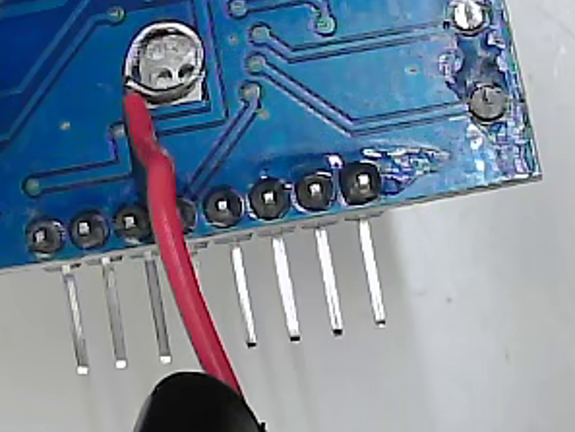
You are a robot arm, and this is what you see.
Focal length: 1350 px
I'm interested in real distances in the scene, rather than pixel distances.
[request] Measure point (x=258, y=219) to point (x=337, y=427), straight line. Tell me briefly.
[reply] roughly 3.3 in
[request] Is point (x=258, y=219) in excess of 4 in from the lens? (Y/N)
[reply] Y.
[request] Seen from the camera, which is farther off, point (x=22, y=326) or point (x=496, y=31)? Answer in a sentence.
[reply] It would be point (x=22, y=326).
[request] Is it point (x=337, y=427) or point (x=196, y=66) that's farther from the camera? Tell me briefly.
[reply] Point (x=337, y=427), I'd say.
